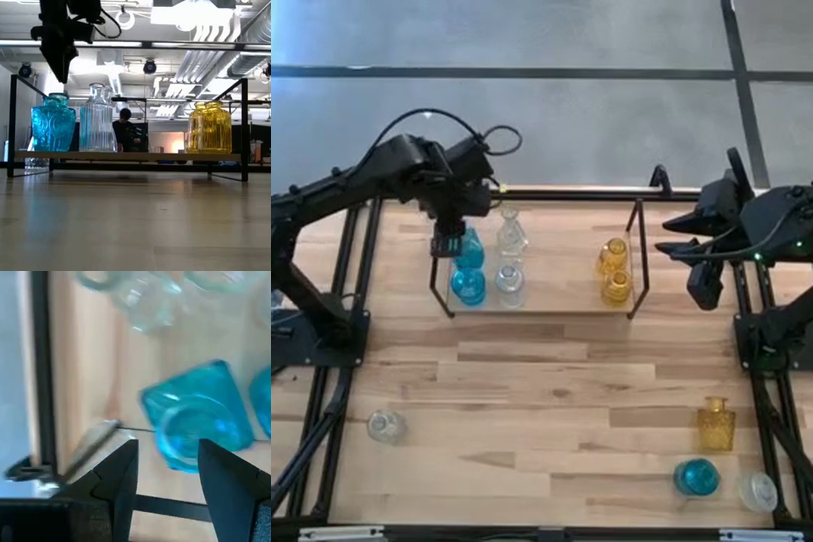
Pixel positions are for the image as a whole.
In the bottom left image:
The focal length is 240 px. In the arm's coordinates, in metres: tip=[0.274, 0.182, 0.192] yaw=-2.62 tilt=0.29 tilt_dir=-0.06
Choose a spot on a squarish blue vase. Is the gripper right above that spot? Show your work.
Squarish blue vase: pixel (196, 414)
Spot straight below the gripper: (184, 423)
Error right in the picture ≈ 0.007 m
Error up in the picture ≈ 0.006 m
Picture right, in the arm's axes = (cos(yaw), sin(yaw)) = (cos(-2.62), sin(-2.62)) = (-0.867, -0.498)
Picture up, in the arm's axes = (-sin(yaw), cos(yaw)) = (0.498, -0.867)
Move = error right × picture right + error up × picture up = 0.007 × (-0.867, -0.498) + 0.006 × (0.498, -0.867) = (-0.003, -0.009) m
Goal = tip + move = (0.274, 0.182) + (-0.003, -0.009) = (0.271, 0.173) m
Length of the move = √((-0.003)² + (-0.009)²) = 0.009 m
Lined up (within 0.02 m)? 0.009 < 0.02, so yes
